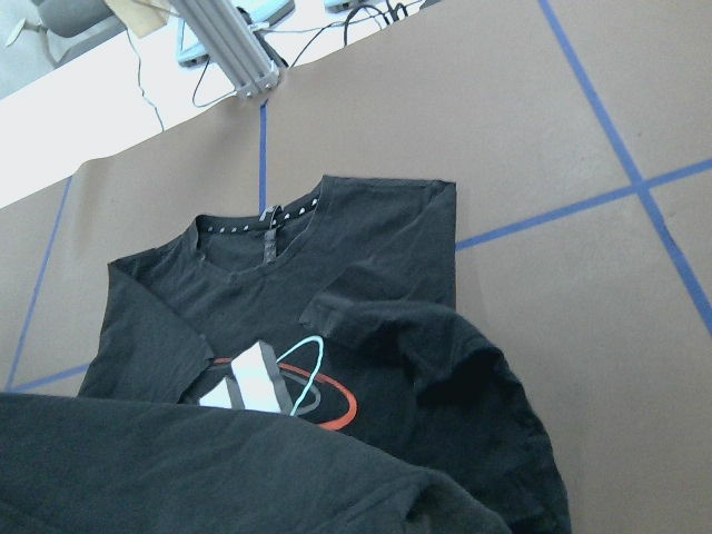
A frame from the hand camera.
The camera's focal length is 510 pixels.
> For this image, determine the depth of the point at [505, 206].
~20.1 inches
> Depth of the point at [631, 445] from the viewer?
~14.4 inches
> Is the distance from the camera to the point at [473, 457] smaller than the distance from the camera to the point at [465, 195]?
Yes
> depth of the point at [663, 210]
~17.4 inches
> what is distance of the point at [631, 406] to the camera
~14.9 inches
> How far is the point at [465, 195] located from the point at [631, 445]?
~10.9 inches
